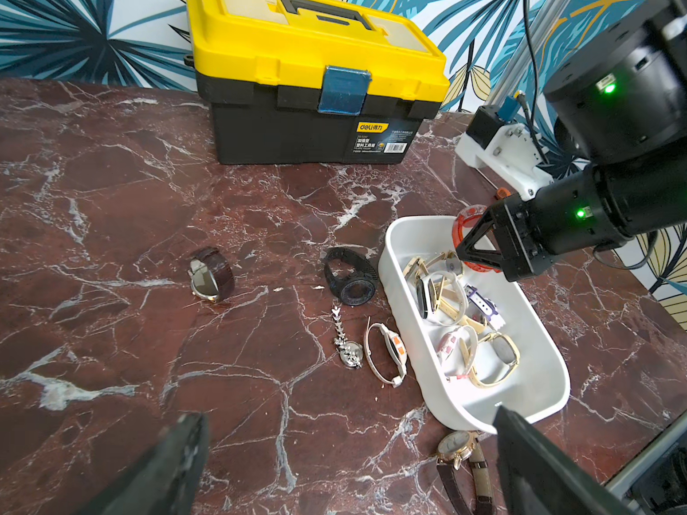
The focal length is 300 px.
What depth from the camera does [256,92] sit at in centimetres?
37.2

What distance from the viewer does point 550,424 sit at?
35.2 centimetres

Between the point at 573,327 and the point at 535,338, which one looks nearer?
the point at 535,338

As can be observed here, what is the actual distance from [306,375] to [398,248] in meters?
0.204

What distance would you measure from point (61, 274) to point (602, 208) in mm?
479

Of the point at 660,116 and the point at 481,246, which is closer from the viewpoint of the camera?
the point at 660,116

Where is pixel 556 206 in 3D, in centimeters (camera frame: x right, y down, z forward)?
(17.1, -3.8, 23.3)

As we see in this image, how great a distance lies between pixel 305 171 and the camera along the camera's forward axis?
49.1 cm

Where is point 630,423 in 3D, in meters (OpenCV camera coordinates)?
(0.378, 0.205, 0.382)

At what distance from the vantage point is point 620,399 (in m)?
0.400

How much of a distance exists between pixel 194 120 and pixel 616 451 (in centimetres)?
73.0

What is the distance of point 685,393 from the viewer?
0.438 m

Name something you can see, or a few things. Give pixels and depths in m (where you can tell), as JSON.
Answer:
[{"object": "translucent red watch", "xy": [465, 220]}, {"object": "storage box", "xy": [388, 267], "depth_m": 0.367}]

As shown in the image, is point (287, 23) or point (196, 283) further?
point (287, 23)

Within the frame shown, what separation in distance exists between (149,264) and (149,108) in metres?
0.284

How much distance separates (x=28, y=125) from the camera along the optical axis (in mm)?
398

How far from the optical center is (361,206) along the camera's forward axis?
1.573 ft

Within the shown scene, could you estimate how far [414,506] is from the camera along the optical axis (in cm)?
27.1
